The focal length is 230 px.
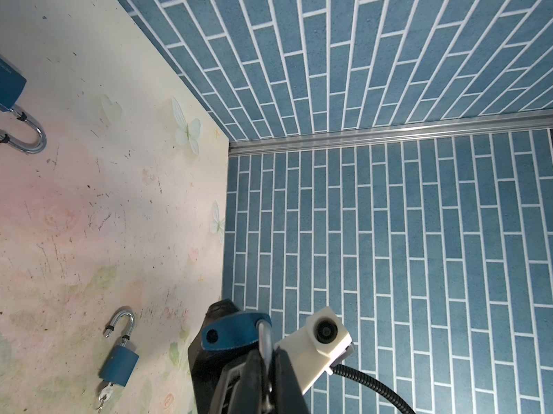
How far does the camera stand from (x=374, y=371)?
22.88 inches

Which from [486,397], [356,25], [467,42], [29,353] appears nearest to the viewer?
[29,353]

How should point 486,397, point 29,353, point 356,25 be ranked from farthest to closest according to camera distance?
point 486,397, point 356,25, point 29,353

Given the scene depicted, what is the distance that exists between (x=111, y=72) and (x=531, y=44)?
0.671 m

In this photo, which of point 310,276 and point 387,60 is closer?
point 387,60

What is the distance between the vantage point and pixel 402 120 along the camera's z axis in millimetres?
653

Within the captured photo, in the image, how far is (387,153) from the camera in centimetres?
68.6

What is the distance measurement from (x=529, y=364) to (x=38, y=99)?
3.178ft

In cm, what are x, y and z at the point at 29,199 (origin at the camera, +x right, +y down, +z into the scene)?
(-25.0, -0.7, 22.5)

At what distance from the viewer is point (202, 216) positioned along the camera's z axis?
0.553 metres

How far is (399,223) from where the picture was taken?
25.28 inches

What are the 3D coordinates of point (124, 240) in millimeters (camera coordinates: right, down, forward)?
(-226, 47, 333)

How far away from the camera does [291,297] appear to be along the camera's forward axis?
0.663 metres

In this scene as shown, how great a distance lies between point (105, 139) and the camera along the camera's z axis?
1.033 feet

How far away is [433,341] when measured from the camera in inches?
22.38

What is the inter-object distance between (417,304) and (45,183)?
0.747m

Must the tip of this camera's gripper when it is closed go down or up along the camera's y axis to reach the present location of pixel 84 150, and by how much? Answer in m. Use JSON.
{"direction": "up", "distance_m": 0.123}

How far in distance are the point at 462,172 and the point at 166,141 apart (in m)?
0.718

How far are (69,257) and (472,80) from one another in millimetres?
747

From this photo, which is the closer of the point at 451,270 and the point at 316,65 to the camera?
the point at 316,65

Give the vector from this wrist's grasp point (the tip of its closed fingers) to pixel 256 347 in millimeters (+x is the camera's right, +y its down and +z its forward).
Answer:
(-9, 31, 62)

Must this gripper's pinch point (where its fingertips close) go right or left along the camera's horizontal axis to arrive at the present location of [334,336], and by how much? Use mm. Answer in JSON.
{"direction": "right", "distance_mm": 53}

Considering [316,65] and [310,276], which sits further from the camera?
[310,276]

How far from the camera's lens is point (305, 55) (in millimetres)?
453

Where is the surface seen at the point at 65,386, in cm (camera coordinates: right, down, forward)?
(-24.2, 19.1, 23.9)

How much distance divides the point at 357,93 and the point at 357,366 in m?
0.629

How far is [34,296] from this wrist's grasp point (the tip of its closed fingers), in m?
0.278
